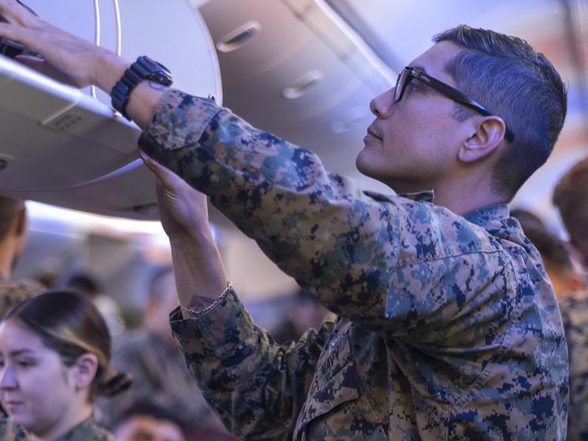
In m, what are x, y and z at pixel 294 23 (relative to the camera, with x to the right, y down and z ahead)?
(0.00, -0.51, 2.08)

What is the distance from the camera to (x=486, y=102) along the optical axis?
1.47m

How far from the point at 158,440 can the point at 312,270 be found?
2.09 metres

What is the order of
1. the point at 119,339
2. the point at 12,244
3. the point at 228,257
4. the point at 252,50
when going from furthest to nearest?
1. the point at 228,257
2. the point at 119,339
3. the point at 12,244
4. the point at 252,50

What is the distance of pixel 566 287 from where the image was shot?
2.81m

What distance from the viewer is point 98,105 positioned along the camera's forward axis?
51.3 inches

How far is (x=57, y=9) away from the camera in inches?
55.1

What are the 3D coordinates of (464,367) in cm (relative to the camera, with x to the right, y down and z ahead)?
(26, 23, 126)

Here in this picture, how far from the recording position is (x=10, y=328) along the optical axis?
2.15 m

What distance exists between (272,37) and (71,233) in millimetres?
7518

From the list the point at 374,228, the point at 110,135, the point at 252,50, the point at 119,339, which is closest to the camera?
the point at 374,228

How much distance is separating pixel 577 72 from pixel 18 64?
4.30 m

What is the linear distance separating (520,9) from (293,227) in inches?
112

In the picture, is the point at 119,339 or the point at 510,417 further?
the point at 119,339

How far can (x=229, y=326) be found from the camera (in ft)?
5.41

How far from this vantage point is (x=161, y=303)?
399 centimetres

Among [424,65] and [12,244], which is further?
[12,244]

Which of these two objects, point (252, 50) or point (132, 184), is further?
point (252, 50)

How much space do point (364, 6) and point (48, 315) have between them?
4.13 ft

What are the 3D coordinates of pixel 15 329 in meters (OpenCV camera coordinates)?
(-0.75, 0.29, 2.15)

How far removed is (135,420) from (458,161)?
2006 millimetres

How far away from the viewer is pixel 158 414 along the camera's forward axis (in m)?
3.13

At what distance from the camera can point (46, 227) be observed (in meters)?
8.58
